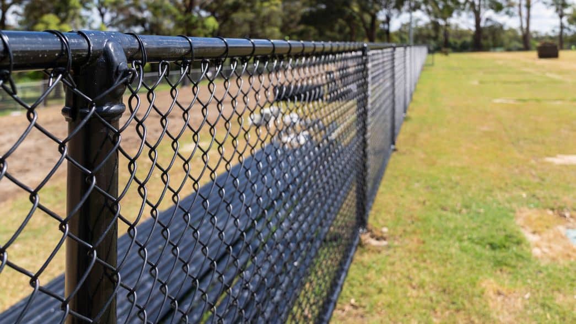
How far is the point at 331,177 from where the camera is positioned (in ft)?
10.5

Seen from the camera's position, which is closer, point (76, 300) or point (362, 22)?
point (76, 300)

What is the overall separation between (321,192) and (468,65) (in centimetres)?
3228

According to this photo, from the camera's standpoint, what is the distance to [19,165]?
783 centimetres

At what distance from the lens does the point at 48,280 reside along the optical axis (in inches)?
145

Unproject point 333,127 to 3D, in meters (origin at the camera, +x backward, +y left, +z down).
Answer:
(-3.28, -0.31, -0.24)

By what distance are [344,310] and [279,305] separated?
3.42 ft

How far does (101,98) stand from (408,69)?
37.9 ft

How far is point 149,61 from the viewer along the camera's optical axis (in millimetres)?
1270

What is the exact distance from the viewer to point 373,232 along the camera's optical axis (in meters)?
4.45

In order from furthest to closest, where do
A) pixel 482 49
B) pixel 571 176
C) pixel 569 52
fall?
pixel 482 49 > pixel 569 52 > pixel 571 176

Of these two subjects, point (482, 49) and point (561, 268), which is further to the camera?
point (482, 49)

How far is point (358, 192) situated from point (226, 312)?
2526mm

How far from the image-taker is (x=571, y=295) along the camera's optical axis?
3.34 metres

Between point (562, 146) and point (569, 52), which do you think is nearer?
point (562, 146)

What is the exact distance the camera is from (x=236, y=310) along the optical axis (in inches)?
75.4

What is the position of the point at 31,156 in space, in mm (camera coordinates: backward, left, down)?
(-8477, 4532, -93)

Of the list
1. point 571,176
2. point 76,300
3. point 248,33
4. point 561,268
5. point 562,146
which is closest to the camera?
point 76,300

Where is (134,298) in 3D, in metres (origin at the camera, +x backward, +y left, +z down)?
(-1.21, 0.39, 0.35)

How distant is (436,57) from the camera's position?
50219mm

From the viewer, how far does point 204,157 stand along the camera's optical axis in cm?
175

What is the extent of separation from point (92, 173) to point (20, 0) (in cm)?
2458

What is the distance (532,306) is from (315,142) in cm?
185
